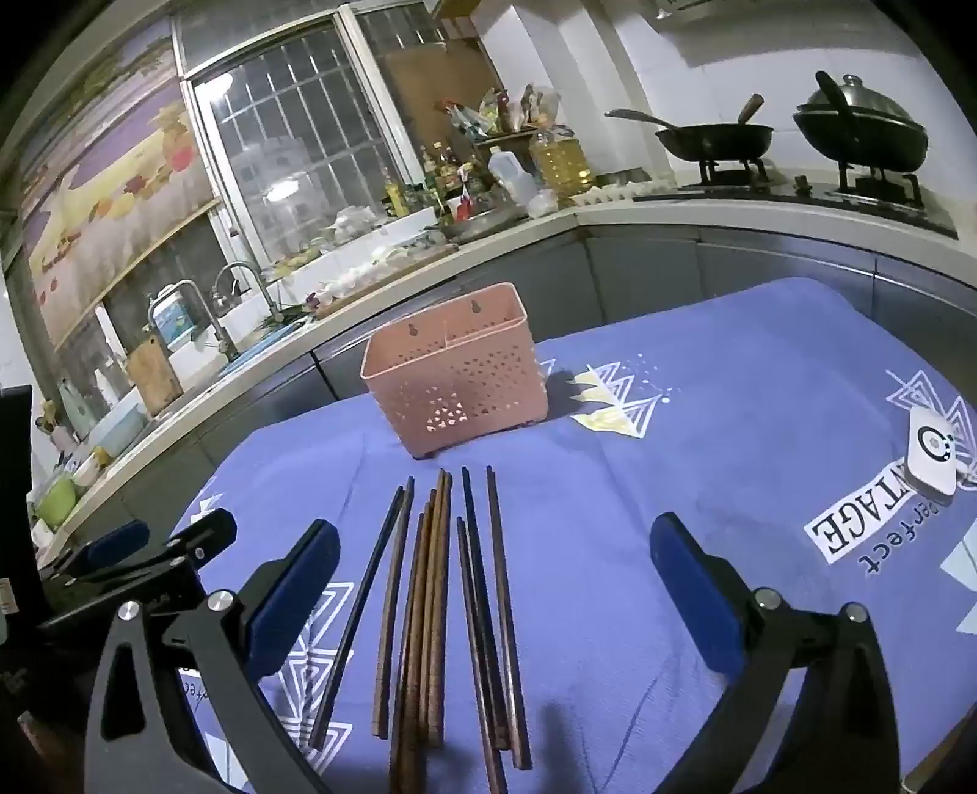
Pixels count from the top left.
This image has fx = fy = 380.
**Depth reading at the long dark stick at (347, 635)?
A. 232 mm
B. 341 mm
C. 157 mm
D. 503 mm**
A

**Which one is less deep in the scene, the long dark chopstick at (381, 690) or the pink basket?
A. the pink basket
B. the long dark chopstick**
B

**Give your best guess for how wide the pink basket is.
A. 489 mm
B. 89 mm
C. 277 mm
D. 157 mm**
D

